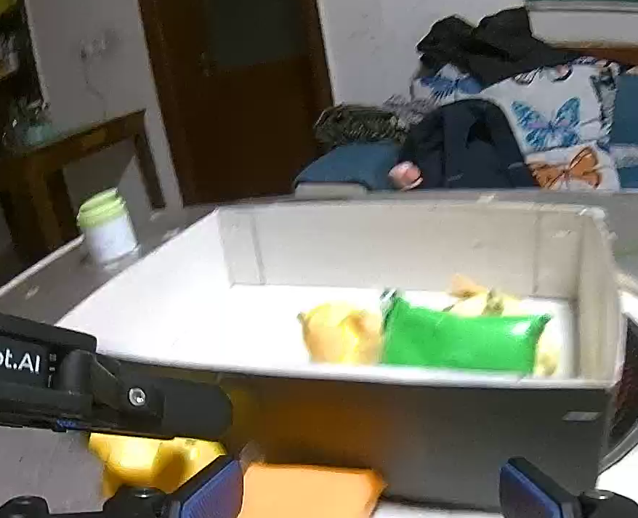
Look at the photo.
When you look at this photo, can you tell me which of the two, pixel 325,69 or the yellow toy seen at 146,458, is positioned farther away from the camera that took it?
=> My answer is pixel 325,69.
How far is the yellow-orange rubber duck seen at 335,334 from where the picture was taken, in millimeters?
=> It's about 263 mm away.
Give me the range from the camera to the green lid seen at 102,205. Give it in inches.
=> About 24.4 in from the camera.
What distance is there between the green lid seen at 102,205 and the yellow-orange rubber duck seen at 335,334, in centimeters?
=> The distance is about 46.0 cm.
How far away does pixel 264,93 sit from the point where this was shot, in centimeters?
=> Roughly 244.3 cm from the viewpoint.
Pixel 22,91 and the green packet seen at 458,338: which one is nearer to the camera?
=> The green packet seen at 458,338 is closer.
